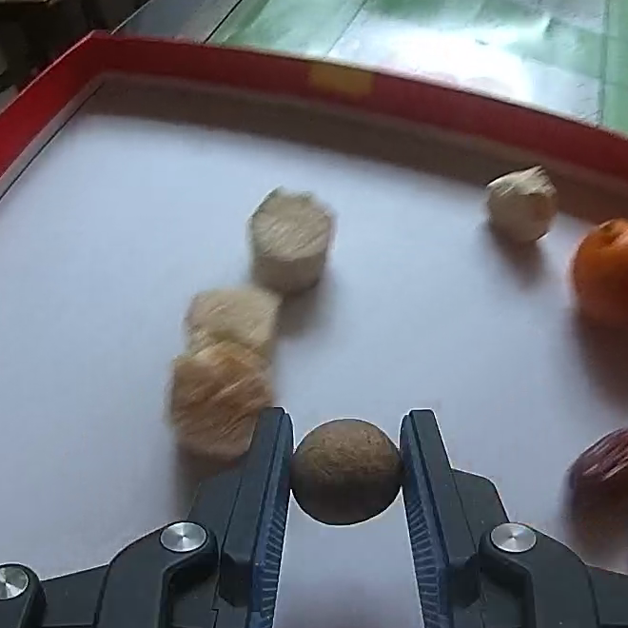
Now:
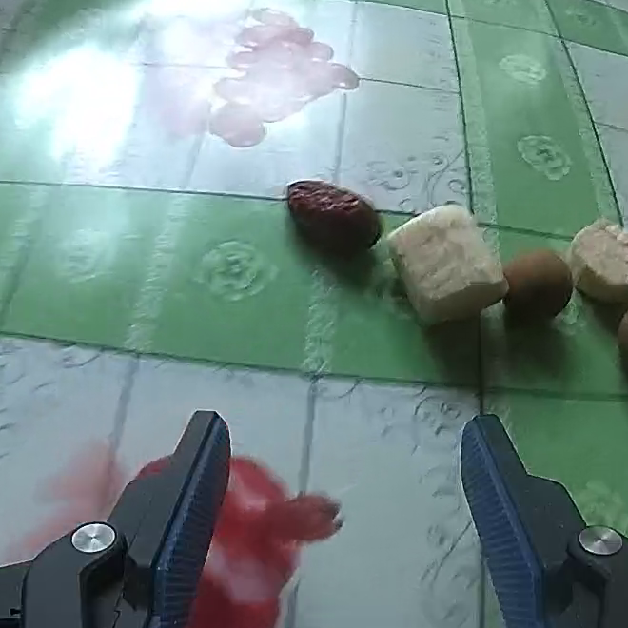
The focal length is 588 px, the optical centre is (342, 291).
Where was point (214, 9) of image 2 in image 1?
out of view
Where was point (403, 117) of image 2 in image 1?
out of view
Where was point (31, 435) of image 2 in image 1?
out of view
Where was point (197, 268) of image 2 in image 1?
out of view
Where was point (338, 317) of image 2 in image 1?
out of view
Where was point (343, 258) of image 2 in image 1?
out of view
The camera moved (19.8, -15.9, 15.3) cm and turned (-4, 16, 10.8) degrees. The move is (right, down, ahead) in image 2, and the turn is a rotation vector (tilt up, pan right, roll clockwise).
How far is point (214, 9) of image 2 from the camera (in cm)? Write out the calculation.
In image 1: out of view, so can't triangulate
Estimated depth ≈ 24.4 cm
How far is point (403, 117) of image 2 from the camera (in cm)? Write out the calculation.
In image 1: out of view, so can't triangulate
Estimated depth ≈ 21.7 cm
